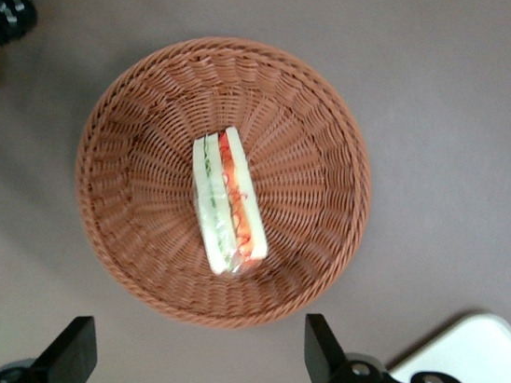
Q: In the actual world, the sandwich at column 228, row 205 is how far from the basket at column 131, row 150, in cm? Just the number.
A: 15.0
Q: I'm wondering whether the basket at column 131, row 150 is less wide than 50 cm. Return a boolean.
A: True
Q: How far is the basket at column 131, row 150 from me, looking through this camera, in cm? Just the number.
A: 39.9
